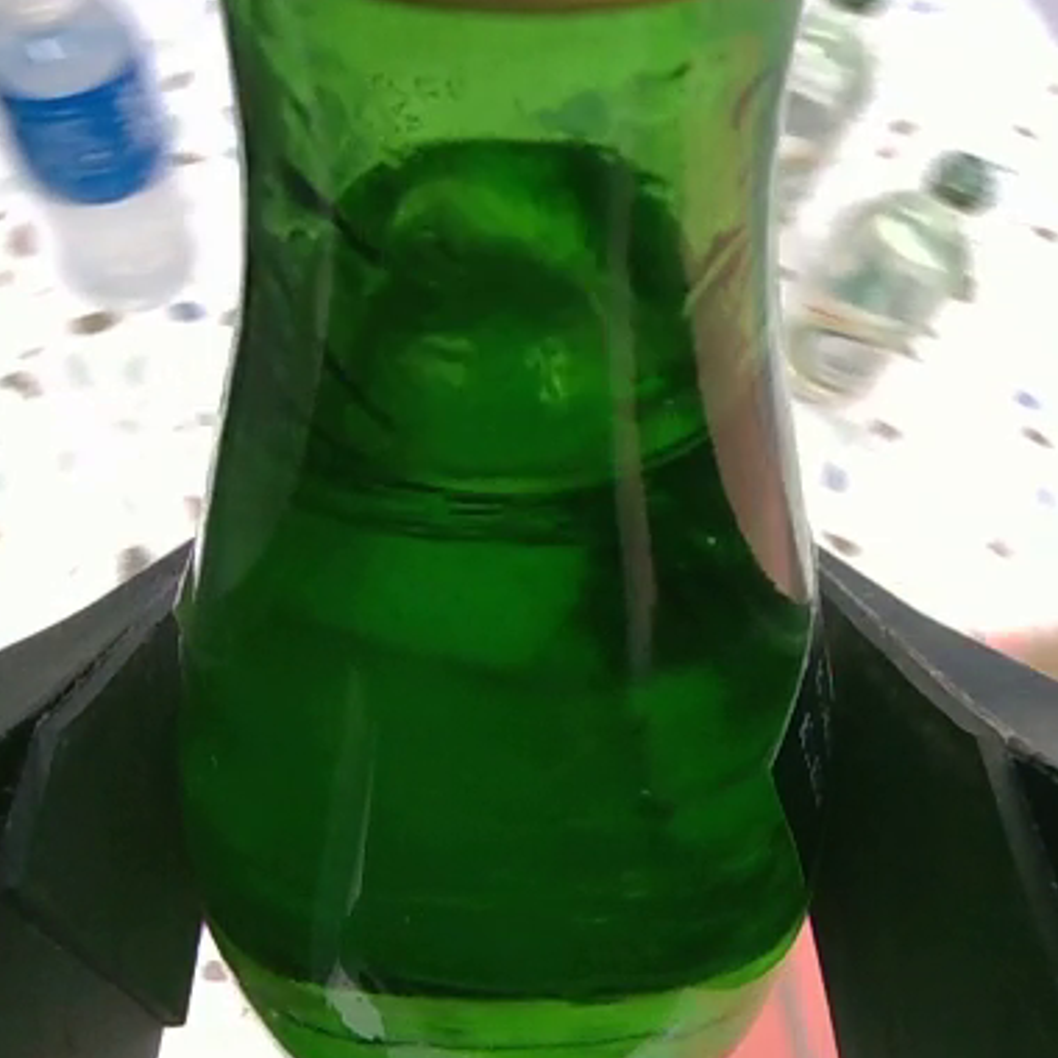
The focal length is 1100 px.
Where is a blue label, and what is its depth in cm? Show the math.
Position in the image: (90, 146)
Opposite edges: (19, 155), (164, 125)
Apparent size = sqrt((164 - 19)^2 + (155 - 125)^2) = 148 px
Real size ≈ 5.8 cm
Depth = focal length * real size / apparent size = 1100 * 5.8 / 148 = 43.1 cm
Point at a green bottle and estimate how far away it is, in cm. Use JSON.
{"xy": [499, 591], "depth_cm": 8.3}
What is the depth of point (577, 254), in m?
0.072
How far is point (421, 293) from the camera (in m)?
0.073
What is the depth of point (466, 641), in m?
0.085
